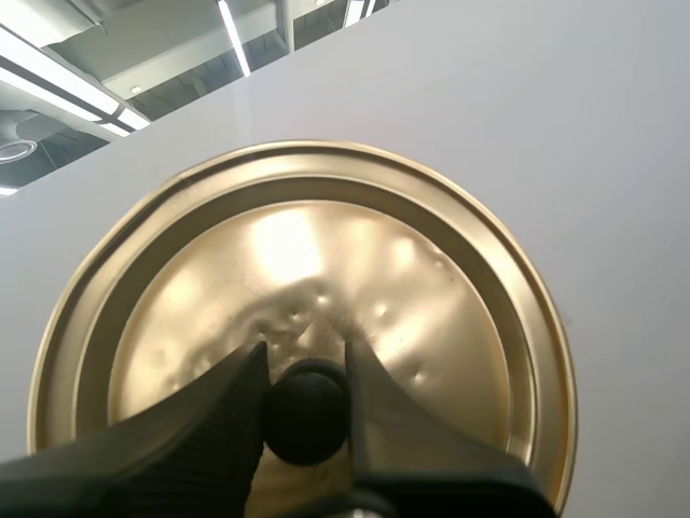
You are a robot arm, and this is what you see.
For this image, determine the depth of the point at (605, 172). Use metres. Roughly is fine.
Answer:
0.27m
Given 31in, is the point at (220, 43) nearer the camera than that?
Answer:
yep
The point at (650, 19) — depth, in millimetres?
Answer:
299mm
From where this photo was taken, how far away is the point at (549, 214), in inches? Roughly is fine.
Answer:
10in
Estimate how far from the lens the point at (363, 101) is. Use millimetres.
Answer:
277mm
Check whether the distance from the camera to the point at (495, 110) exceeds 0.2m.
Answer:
yep
